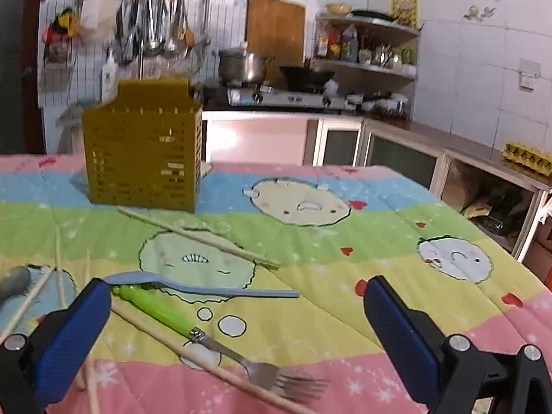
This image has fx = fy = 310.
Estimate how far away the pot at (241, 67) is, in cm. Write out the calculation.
Real size ~ 23.0 cm
Opposite edges: (218, 66), (265, 66)
Size in the image = 265 - 218 = 47 px
Distance = focal length * real size / size in the image = 310 * 23.0 / 47 = 151.7 cm
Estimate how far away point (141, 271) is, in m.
0.255
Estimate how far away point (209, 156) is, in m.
1.298
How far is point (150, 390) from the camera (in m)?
0.156
